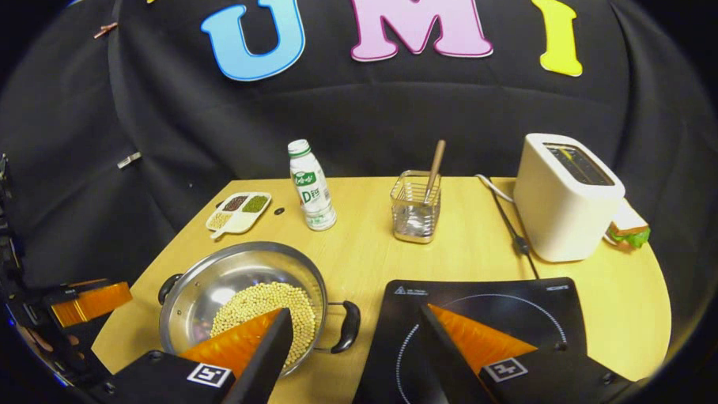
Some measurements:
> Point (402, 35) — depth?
That's 52.8 centimeters.
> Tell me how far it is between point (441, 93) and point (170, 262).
Somewhere around 88.3 centimeters.
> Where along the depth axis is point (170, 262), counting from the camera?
The depth is 50.5 centimeters.
